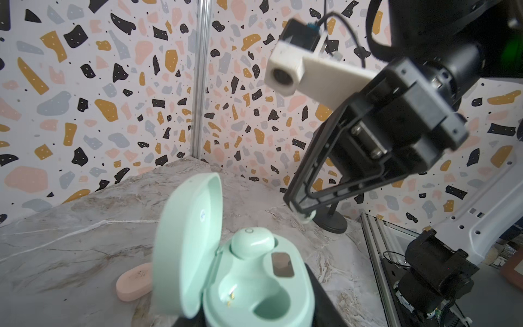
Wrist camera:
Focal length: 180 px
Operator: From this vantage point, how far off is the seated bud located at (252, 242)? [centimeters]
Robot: Roughly 8.5 centimeters.
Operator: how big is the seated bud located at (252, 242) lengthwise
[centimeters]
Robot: Roughly 2.2 centimeters.
